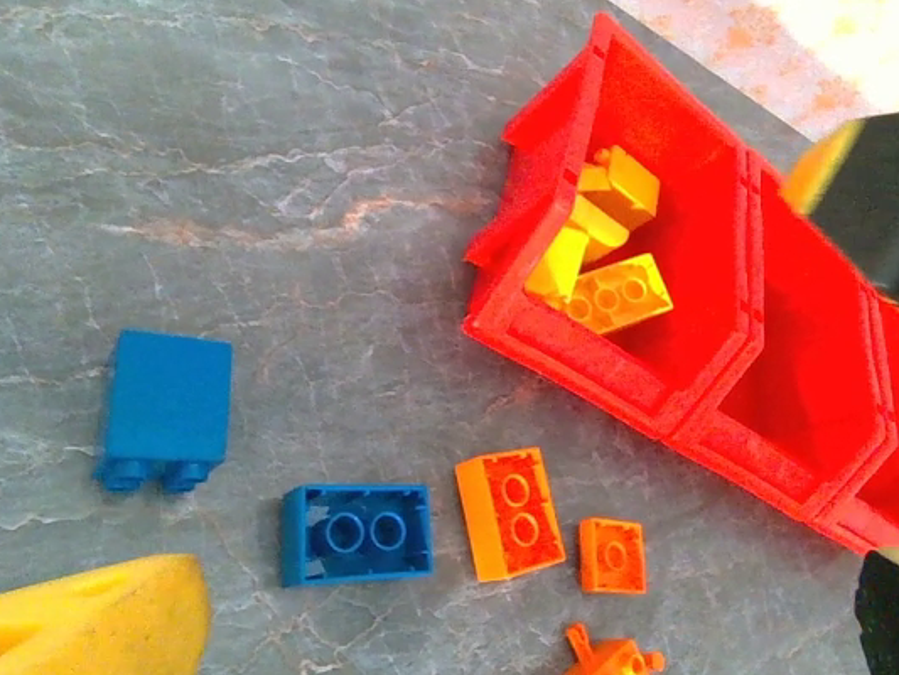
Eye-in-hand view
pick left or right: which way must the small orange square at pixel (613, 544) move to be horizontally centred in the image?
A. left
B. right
A
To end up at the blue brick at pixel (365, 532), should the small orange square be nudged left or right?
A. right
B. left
B
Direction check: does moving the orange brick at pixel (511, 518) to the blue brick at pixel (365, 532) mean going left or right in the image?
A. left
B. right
A
